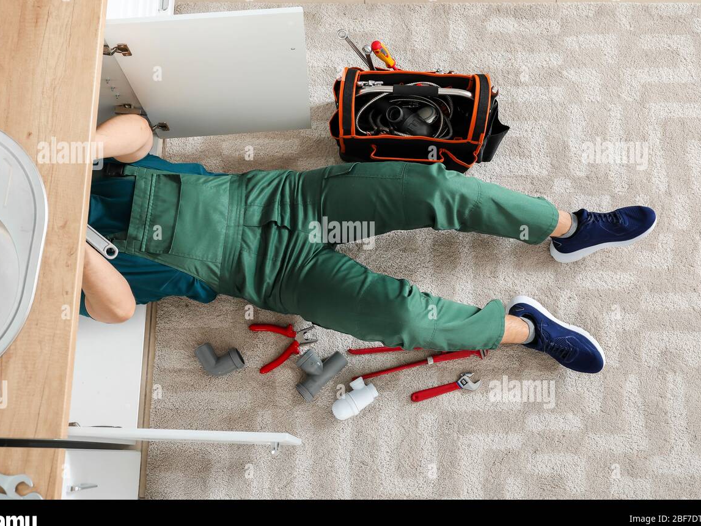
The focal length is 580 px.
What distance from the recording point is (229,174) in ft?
5.04

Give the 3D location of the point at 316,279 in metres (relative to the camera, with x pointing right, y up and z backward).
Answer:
(-0.08, -0.04, -1.44)

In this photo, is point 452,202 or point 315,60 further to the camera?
point 315,60

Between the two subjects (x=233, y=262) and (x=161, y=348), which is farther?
(x=161, y=348)

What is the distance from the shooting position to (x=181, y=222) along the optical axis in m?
1.41

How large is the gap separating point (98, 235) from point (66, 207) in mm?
144

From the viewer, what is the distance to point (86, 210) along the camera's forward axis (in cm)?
107

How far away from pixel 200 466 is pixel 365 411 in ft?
1.72

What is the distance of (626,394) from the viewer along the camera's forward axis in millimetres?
1742

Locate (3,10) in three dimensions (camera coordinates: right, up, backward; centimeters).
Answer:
(-68, 49, -112)

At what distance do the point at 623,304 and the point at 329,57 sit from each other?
3.99 feet

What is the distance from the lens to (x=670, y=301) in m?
1.77

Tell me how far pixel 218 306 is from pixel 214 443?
1.36 ft

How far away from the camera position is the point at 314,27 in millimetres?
1935

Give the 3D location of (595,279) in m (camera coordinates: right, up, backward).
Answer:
(0.75, -0.05, -1.79)

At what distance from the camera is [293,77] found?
152 centimetres

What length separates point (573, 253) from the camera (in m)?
1.72

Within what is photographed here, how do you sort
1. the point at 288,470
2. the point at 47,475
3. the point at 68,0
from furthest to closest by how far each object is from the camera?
the point at 288,470 → the point at 68,0 → the point at 47,475

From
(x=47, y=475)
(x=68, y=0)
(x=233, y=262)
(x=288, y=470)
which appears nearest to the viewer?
(x=47, y=475)

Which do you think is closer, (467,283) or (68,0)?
(68,0)

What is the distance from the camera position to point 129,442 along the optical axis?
1.55 m

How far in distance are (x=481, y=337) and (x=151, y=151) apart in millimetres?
1130

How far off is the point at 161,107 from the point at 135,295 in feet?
1.71
